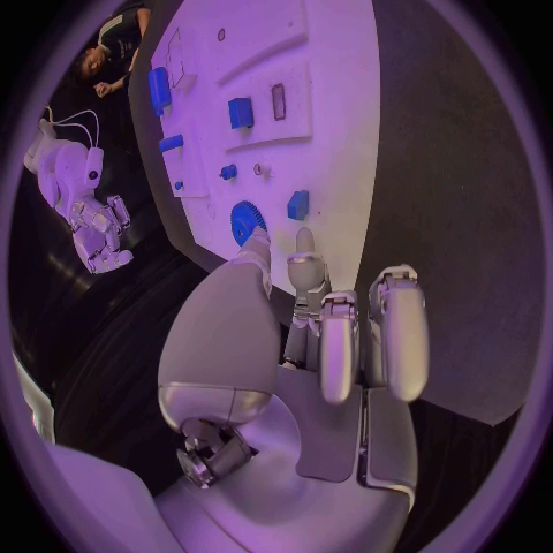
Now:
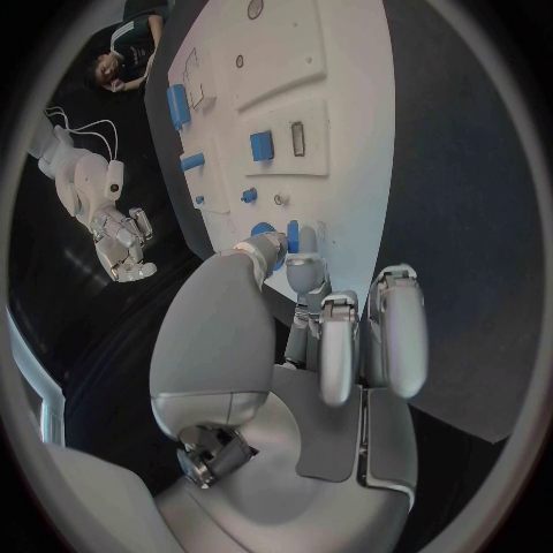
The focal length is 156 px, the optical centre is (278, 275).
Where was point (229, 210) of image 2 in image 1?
[209, 193]
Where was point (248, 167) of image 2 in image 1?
[227, 140]
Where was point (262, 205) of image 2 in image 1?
[242, 181]
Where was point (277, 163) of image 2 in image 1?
[256, 130]
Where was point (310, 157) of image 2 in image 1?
[291, 119]
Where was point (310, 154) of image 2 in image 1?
[291, 116]
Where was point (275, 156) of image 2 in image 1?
[255, 123]
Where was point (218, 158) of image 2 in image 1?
[197, 137]
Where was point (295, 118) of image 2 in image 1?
[275, 80]
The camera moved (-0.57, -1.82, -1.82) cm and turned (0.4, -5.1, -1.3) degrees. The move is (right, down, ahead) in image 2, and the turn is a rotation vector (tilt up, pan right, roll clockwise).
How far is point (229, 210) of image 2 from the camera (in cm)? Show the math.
Match in image 1: (209, 193)
Lens distortion: too large to triangulate
Estimated depth ≈ 25.4 cm
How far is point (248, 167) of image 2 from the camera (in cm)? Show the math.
Match in image 1: (227, 140)
Lens distortion: too large to triangulate
Estimated depth ≈ 17.2 cm
